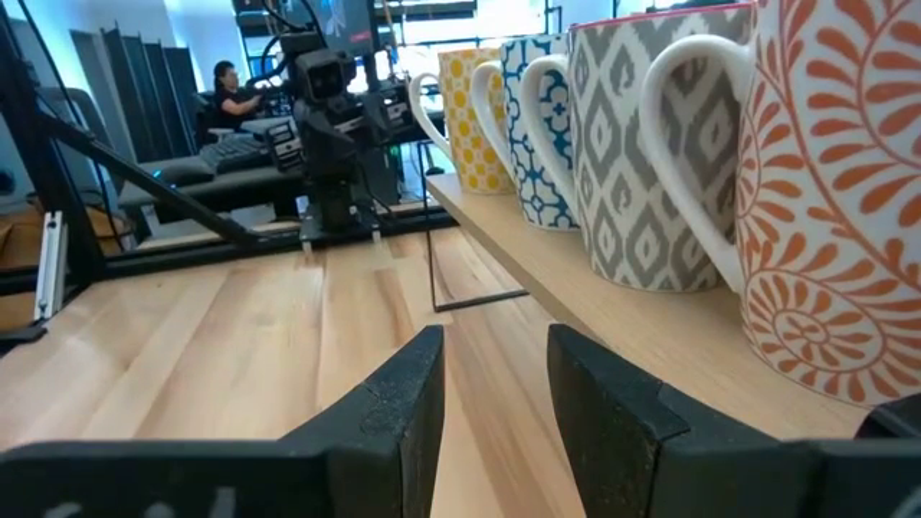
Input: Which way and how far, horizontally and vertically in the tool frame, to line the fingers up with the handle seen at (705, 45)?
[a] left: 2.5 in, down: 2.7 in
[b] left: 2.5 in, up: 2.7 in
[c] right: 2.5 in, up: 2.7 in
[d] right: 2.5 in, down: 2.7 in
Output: c
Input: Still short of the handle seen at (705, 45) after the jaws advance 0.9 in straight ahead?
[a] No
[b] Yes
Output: b
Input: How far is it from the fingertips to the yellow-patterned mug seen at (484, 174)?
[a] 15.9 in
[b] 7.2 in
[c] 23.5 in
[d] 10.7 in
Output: d
